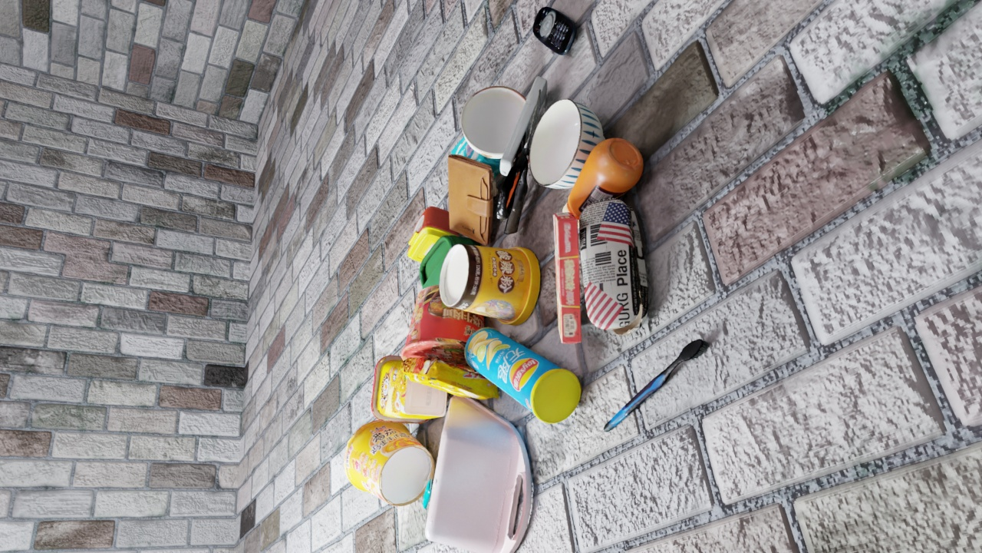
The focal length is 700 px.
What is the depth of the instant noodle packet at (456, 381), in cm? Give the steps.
Opposite edges: (403, 368), (497, 388)
Actual size ≈ 14.8 cm
Size in pixels = √((497 − 403)² + (388 − 368)²) = 96 px
Distance = focal length × actual size / size in pixels = 700 × 14.8 / 96 = 107.9 cm
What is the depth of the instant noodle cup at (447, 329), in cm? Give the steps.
Opposite edges: (434, 285), (413, 358)
Actual size ≈ 12.1 cm
Size in pixels = √((434 − 413)² + (358 − 285)²) = 76 px
Distance = focal length × actual size / size in pixels = 700 × 12.1 / 76 = 111.4 cm
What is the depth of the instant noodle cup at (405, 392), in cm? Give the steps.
Opposite edges: (371, 394), (448, 394)
Actual size ≈ 13.1 cm
Size in pixels = 448 − 371 = 77 px
Distance = focal length × actual size / size in pixels = 700 × 13.1 / 77 = 119.1 cm
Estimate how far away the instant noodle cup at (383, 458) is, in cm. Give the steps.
Opposite edges: (344, 463), (433, 463)
Actual size ≈ 15.6 cm
Size in pixels = 433 − 344 = 89 px
Distance = focal length × actual size / size in pixels = 700 × 15.6 / 89 = 122.7 cm
